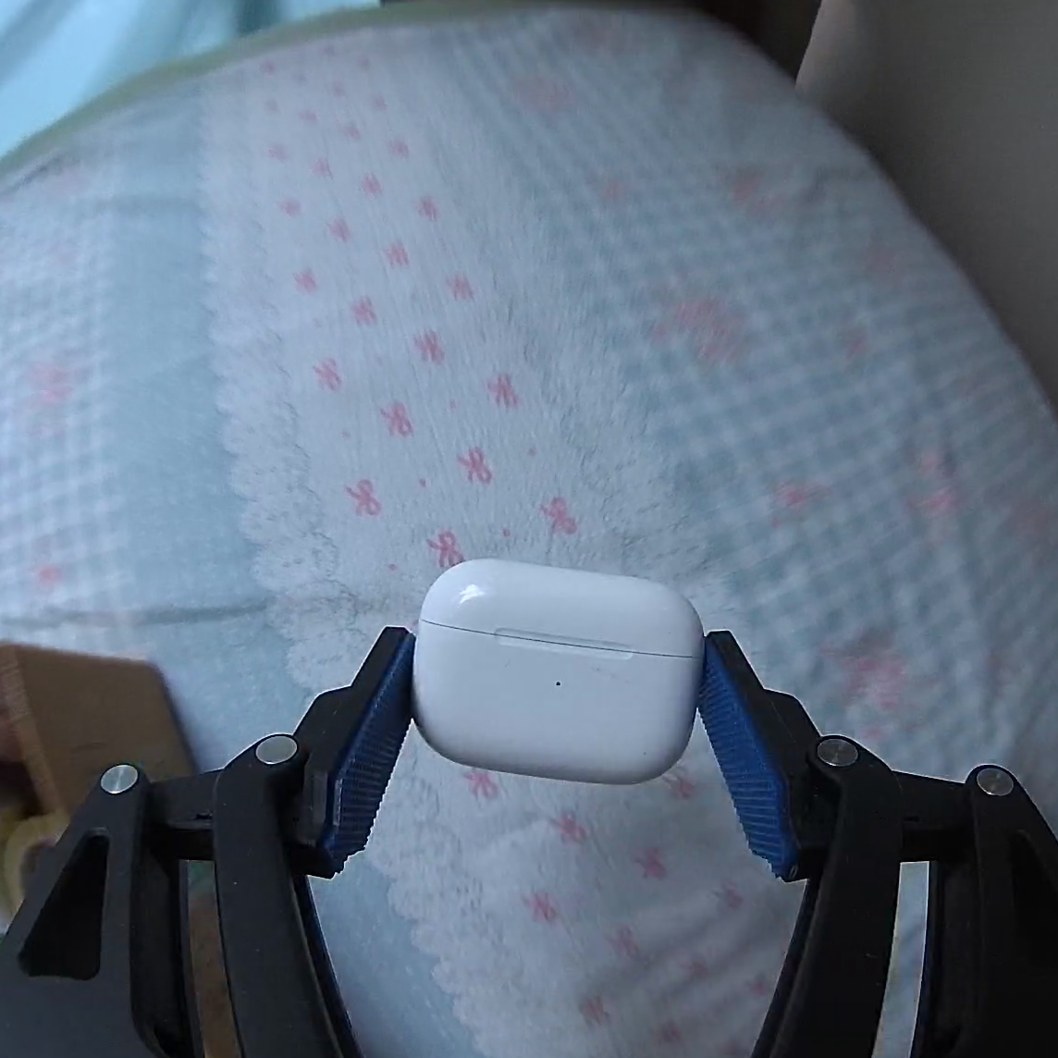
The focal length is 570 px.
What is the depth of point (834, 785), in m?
0.066
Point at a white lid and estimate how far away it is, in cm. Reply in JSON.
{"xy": [514, 600], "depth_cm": 11.0}
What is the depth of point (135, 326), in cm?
22.6
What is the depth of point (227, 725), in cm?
18.4
